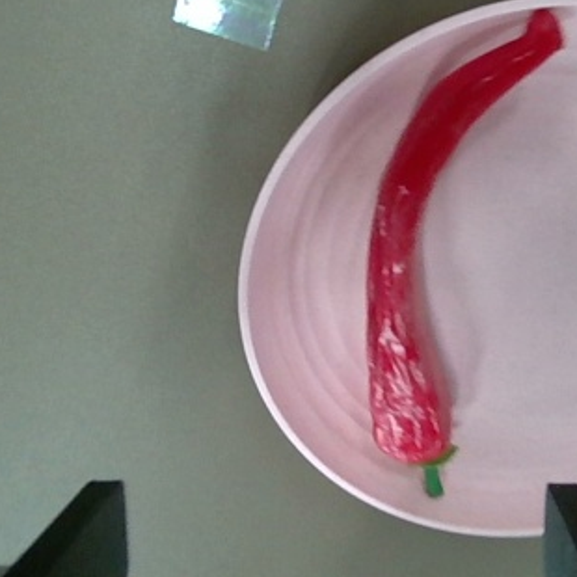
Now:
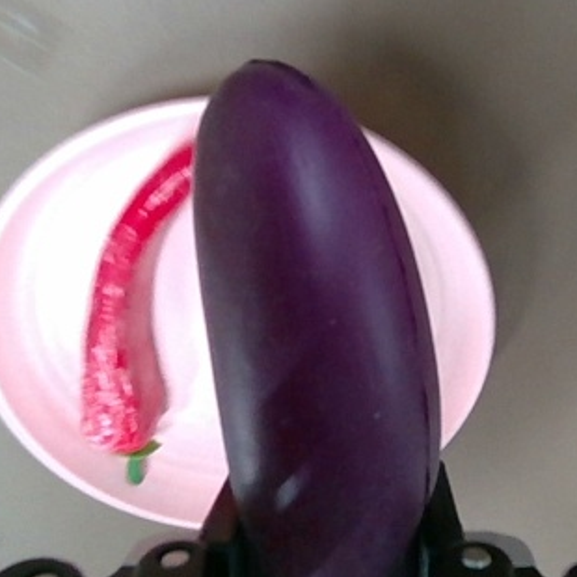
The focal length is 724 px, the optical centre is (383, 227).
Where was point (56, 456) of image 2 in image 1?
[352, 478]
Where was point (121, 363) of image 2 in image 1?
[412, 355]
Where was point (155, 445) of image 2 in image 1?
[452, 449]
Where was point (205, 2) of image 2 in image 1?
out of view
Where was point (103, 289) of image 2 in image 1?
[381, 269]
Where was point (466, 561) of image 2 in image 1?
on the gripper
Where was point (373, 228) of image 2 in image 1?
moved
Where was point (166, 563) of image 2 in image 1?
on the gripper
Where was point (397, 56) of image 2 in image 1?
out of view
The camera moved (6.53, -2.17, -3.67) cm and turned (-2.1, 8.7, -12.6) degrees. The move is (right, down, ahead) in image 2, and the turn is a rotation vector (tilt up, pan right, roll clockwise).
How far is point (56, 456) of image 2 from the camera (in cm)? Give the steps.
In image 1: (352, 478)
Lens distortion: small
With the camera's turn undone = (352, 478) rotated by (2.1, -8.7, 12.6) degrees = (190, 429)
Parallax in x = 190 − 56 = 134 px
Pixels from centre = 190 − 383 = -193 px
Depth = (focal length × move right − pixels from centre × move ahead) / parallax = (724 × 6.53 − (-193) × (-3.67)) / 134 = (4727.72 − 708.31) / 134 = 4019.41 / 134 = 30.0 cm
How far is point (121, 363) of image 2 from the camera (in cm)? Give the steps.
In image 1: (412, 355)
Lens distortion: small
With the camera's turn undone = (412, 355) rotated by (2.1, -8.7, 12.6) degrees = (277, 320)
Parallax in x = 277 − 121 = 156 px
Pixels from centre = 277 − 383 = -106 px
Depth = (focal length × move right − pixels from centre × move ahead) / parallax = (724 × 6.53 − (-106) × (-3.67)) / 156 = (4727.72 − 389.02) / 156 = 4338.7 / 156 = 27.8 cm
